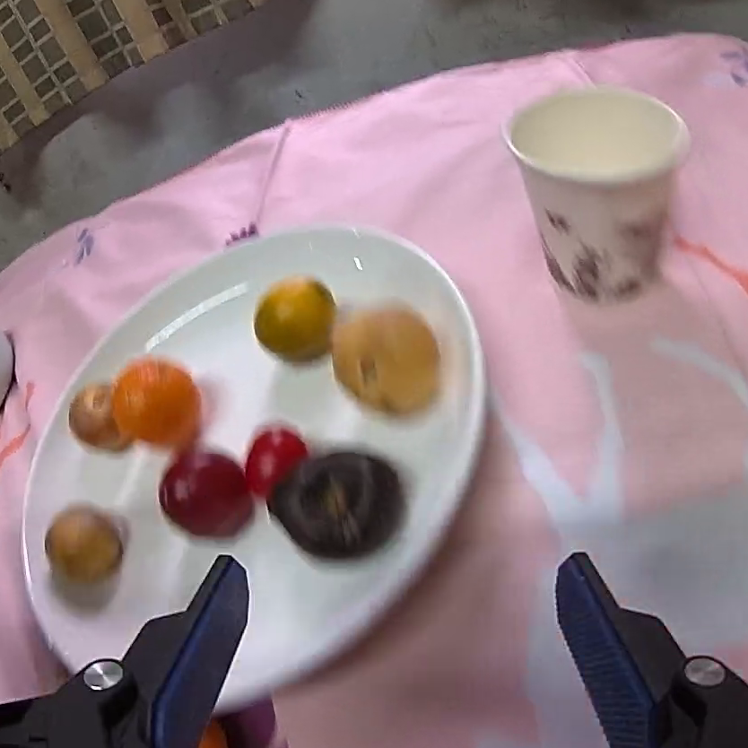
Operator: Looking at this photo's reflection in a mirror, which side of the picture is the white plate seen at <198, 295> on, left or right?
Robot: right
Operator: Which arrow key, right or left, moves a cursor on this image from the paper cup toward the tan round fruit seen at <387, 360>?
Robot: left
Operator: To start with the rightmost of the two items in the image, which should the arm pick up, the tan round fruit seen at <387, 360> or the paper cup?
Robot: the paper cup
